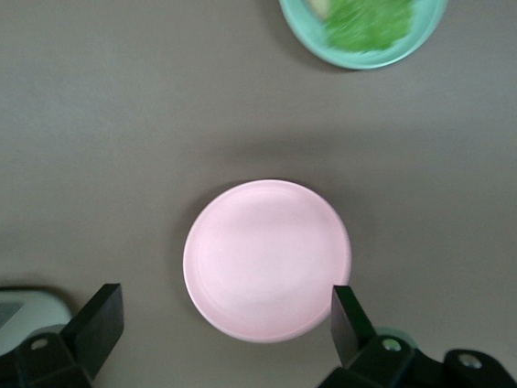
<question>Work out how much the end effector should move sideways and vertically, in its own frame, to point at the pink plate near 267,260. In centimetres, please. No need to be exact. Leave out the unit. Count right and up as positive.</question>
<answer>3, -7</answer>
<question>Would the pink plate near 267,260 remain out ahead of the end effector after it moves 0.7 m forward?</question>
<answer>No</answer>
